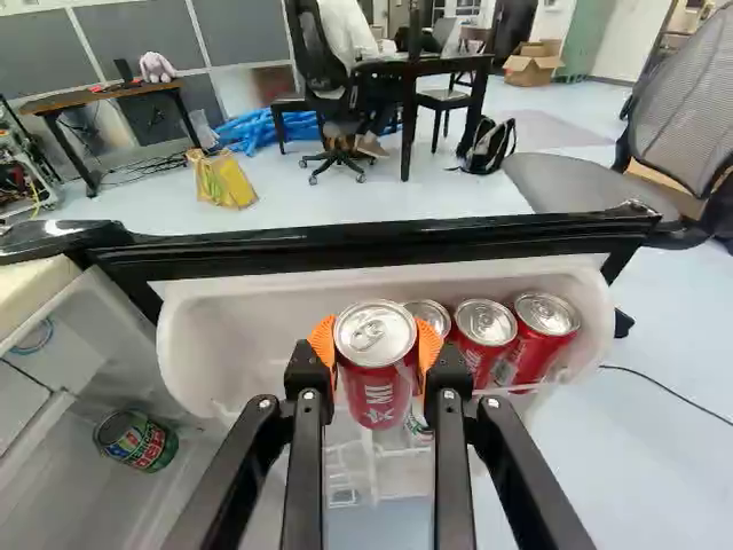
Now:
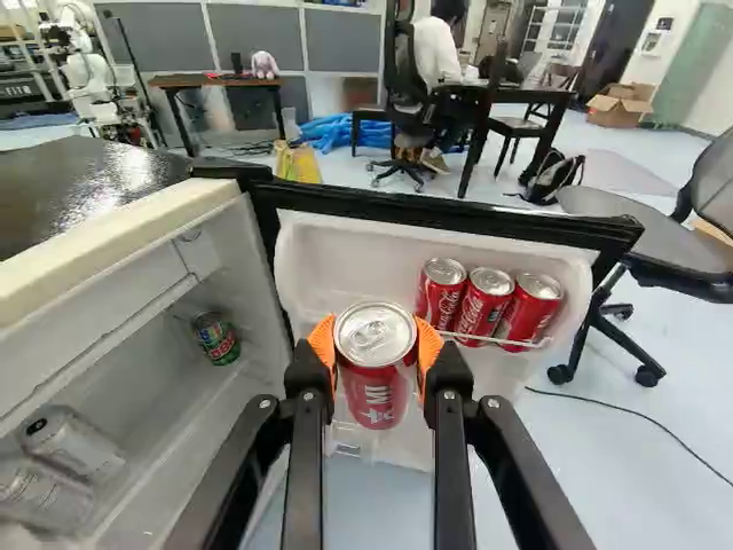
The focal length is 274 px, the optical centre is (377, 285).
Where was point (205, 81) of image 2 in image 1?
[89, 98]
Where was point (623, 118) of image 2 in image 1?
[538, 76]
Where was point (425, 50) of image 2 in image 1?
[335, 28]
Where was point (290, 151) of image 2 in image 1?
[208, 161]
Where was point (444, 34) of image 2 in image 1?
[352, 9]
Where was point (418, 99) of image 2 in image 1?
[339, 82]
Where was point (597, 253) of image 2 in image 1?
[605, 257]
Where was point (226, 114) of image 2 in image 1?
[123, 129]
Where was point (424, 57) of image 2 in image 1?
[335, 36]
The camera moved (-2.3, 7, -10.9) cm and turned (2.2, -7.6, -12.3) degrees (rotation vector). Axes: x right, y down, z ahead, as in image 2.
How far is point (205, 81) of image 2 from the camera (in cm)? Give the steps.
Same point in image 1: (89, 98)
Lens distortion: too large to triangulate
Depth ≈ 226.7 cm
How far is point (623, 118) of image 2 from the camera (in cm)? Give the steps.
Same point in image 1: (538, 76)
Lens distortion: too large to triangulate
Depth ≈ 483.2 cm
